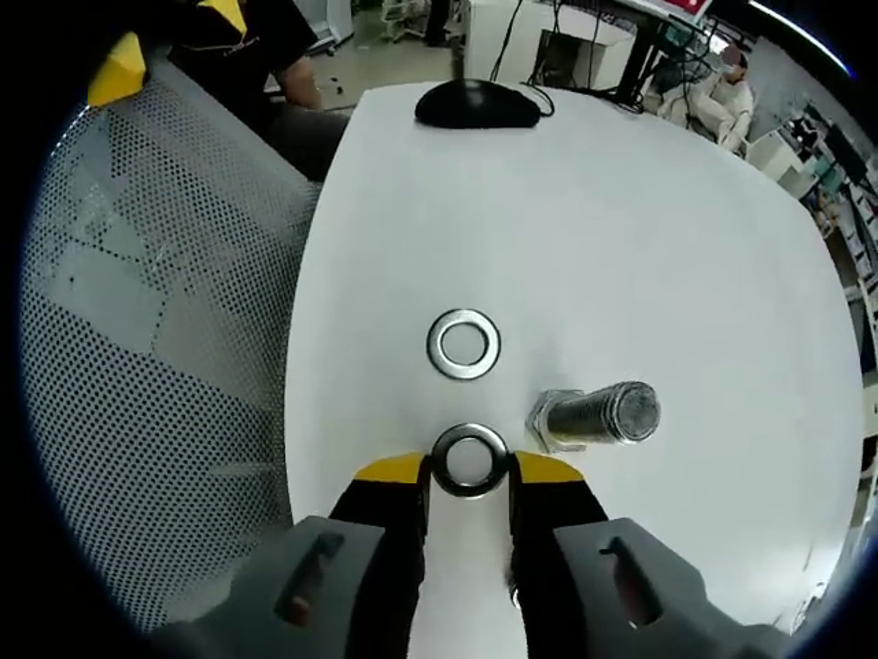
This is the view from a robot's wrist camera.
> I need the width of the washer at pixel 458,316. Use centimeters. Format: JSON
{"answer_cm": 4}
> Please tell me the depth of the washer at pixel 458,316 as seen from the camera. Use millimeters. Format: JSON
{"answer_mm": 148}
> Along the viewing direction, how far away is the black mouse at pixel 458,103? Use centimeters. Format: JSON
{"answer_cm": 19}
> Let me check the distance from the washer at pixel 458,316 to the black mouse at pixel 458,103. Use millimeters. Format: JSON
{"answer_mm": 187}
